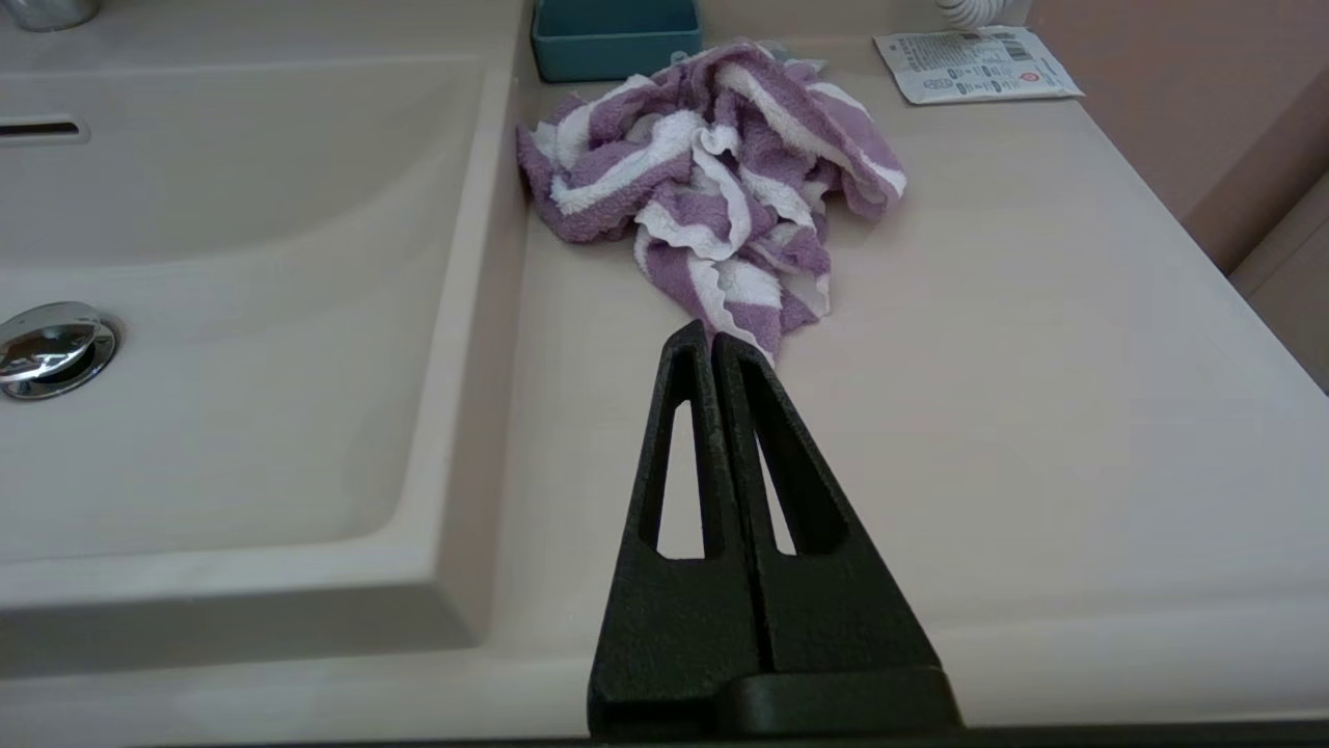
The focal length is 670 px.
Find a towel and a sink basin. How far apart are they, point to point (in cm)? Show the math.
Towel: at (703, 157), depth ≈ 33.9 cm
Sink basin: at (251, 495), depth ≈ 33.0 cm
Difference in the image plane ≈ 28.2 cm
Depth difference = 33.9 − 33.0 = 0.9 cm
Straight-line distance = √(difference in the image plane² + depth difference²) = √(28.2² + 0.9²) = 28.2 cm
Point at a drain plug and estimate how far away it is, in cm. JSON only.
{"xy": [62, 339], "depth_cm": 39.8}
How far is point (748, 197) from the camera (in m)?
0.339
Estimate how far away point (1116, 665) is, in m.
0.237
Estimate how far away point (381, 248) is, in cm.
41.6
